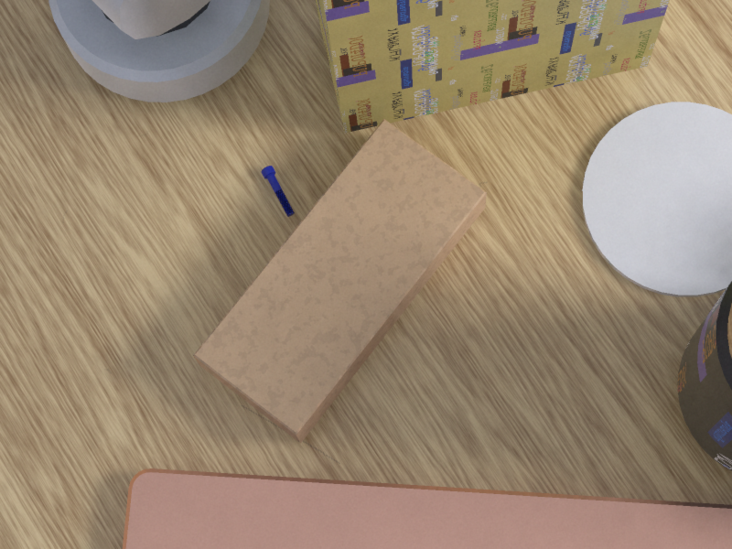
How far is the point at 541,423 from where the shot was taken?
2.479ft

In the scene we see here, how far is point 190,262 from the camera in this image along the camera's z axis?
78.1 cm

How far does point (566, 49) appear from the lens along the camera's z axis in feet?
2.464

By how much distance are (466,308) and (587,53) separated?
0.131 m

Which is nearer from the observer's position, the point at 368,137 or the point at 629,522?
the point at 629,522

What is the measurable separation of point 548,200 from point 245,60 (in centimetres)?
16.1

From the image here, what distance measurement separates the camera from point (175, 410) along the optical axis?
2.507ft

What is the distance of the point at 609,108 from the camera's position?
792 millimetres

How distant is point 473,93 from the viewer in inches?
30.70

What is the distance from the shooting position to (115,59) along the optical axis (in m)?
0.771

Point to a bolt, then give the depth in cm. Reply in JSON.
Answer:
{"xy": [277, 189], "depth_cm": 78.3}

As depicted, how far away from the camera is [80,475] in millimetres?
758

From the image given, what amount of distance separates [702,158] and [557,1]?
0.131 meters

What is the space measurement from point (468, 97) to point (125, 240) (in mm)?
177

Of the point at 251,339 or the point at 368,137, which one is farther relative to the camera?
the point at 368,137

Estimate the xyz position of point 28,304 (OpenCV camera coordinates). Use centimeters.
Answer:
(-15.9, 1.4, 78.0)

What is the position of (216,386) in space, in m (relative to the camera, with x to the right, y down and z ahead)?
(-0.069, 0.052, 0.766)
